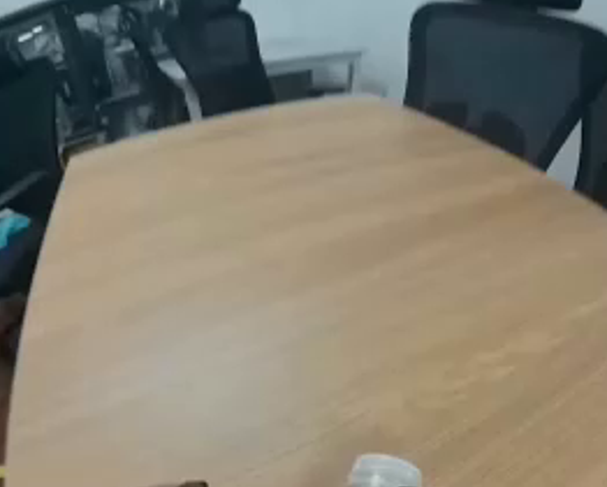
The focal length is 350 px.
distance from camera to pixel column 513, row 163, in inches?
22.2 in
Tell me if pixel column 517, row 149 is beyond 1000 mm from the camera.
no
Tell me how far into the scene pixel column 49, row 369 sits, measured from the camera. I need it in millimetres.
254 mm
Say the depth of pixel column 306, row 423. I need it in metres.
0.212 m
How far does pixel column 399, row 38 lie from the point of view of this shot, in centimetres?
162.5 cm
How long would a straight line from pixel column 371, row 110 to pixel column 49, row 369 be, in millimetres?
774 mm
